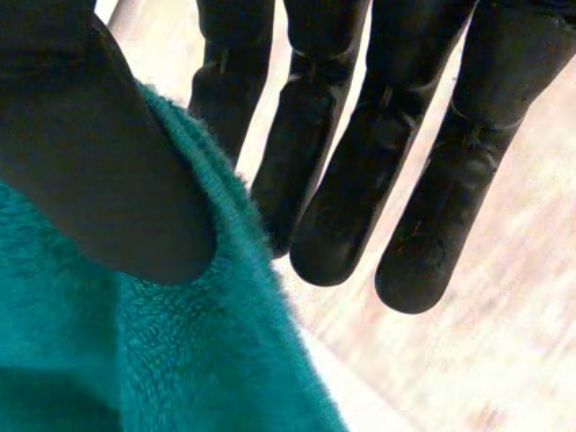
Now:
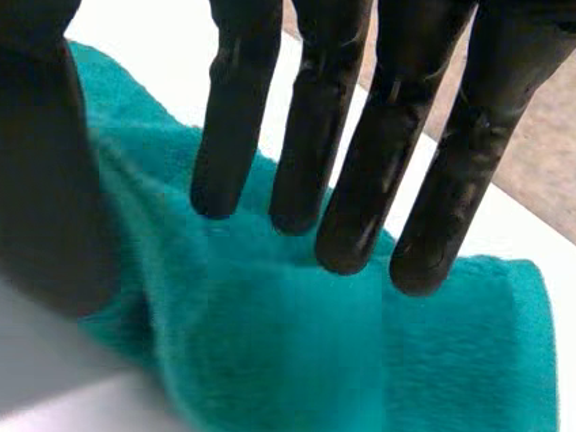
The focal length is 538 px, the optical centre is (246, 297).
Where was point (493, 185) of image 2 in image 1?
[386, 411]
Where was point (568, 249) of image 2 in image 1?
out of view
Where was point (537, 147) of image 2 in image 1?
[426, 379]
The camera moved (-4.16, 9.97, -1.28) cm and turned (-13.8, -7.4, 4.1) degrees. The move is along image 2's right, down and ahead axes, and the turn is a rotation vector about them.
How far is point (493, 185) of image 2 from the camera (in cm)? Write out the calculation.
Match in image 1: (386, 411)
Lens distortion: small
With the camera's turn undone = (386, 411) rotated by (13.8, 7.4, -4.1) degrees = (463, 269)
Parallax in y = 269 - 185 = 84 px
Pixels from centre = 269 - 297 = -28 px
Depth = (focal length · move down - pixels from centre · move ahead) / parallax = (538 · 9.97 - (-28) · (-1.28)) / 84 = (5363.86 - 35.84) / 84 = 5328.02 / 84 = 63.4 cm
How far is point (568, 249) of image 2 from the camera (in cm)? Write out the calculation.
Match in image 1: out of view, so can't triangulate
Depth ≈ 58.0 cm
